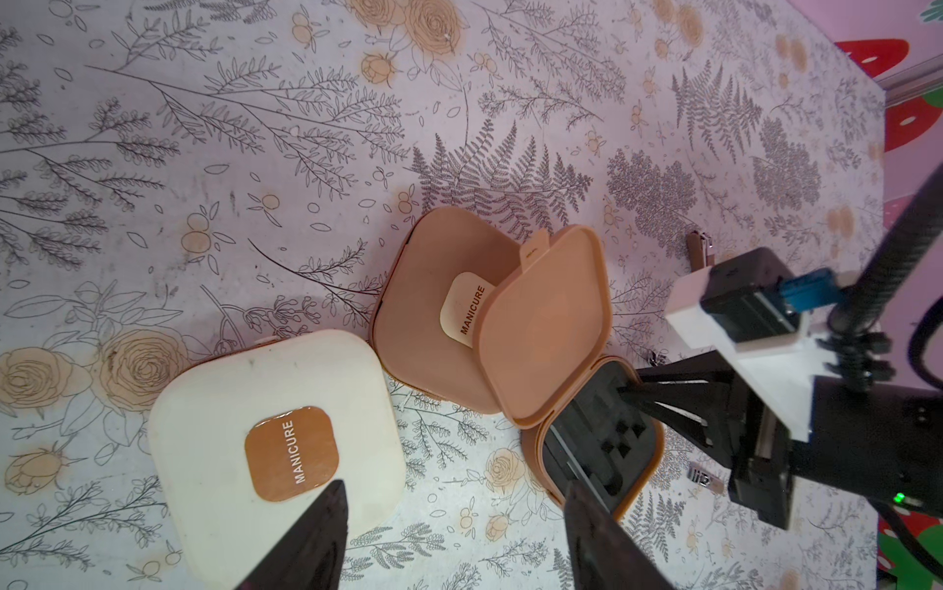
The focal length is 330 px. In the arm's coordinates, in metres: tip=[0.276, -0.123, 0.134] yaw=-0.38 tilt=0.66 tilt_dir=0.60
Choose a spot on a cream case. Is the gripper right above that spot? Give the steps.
Cream case: pixel (276, 439)
Going straight down, the gripper lands at: (393, 411)
Gap right in the picture: about -0.057 m
Gap up in the picture: about -0.008 m
Picture right, in the arm's axes = (cos(yaw), sin(yaw)) = (cos(-0.38), sin(-0.38)) = (0.929, -0.371)
Picture up, in the arm's axes = (-sin(yaw), cos(yaw)) = (0.371, 0.929)
Move = gap right * picture right + gap up * picture up = -0.057 * (0.929, -0.371) + (-0.008) * (0.371, 0.929) = (-0.056, 0.014) m
Goal = tip + move = (0.276, -0.123) + (-0.056, 0.014) = (0.220, -0.109) m
Length of the move = sqrt((-0.056)^2 + 0.014^2) = 0.058 m
Lined up (within 0.02 m)? 0.058 >= 0.02, so no
